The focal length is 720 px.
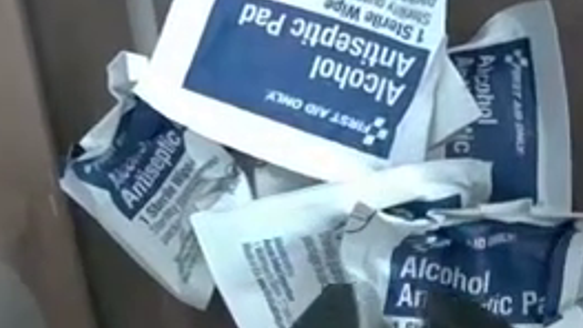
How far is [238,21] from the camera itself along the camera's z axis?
0.12 metres

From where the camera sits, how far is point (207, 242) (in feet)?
0.39

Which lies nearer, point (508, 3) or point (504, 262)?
point (504, 262)

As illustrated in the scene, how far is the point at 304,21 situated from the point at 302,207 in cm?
3.0

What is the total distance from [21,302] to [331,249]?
0.08m

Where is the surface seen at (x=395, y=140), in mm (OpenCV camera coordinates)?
(16, -4, 112)

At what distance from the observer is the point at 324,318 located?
92 mm

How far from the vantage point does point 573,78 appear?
0.14 m

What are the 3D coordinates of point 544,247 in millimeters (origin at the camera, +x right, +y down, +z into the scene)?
(39, 13, 109)

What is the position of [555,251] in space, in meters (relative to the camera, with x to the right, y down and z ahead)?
(0.041, 0.013, 0.108)

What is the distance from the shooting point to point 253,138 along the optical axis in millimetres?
116

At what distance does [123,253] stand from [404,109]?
76 millimetres

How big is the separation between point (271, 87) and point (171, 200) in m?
0.04

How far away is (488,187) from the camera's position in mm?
116

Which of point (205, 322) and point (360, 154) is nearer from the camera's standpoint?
point (360, 154)

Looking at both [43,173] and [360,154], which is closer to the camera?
[360,154]

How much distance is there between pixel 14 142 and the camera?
158 millimetres

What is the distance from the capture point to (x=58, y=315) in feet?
0.53

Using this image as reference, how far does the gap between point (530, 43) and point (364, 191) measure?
5.0cm

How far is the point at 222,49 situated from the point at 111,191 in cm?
4.5

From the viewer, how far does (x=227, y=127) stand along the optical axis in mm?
118
